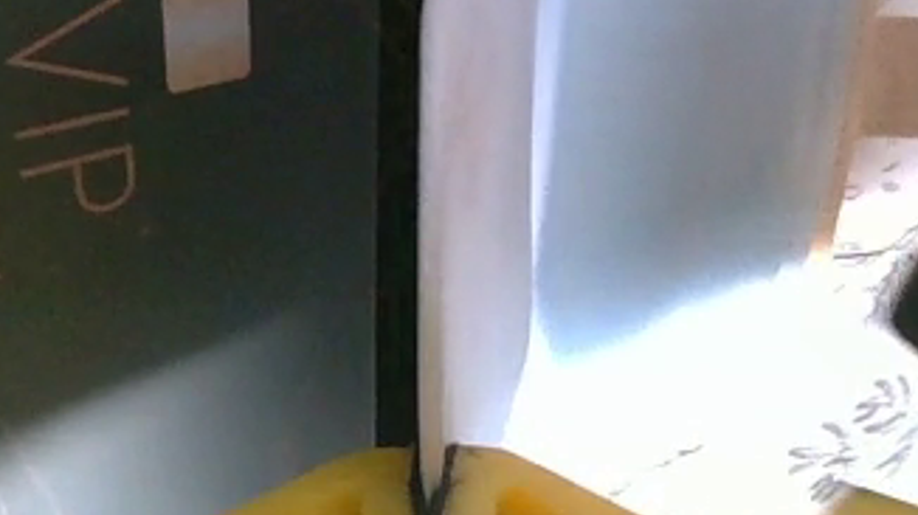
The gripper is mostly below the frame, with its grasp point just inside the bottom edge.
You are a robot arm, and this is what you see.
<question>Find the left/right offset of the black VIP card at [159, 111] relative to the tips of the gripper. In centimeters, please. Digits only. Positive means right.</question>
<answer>-2.5</answer>
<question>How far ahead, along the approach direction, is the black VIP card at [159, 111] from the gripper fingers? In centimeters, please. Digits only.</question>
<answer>2.3</answer>
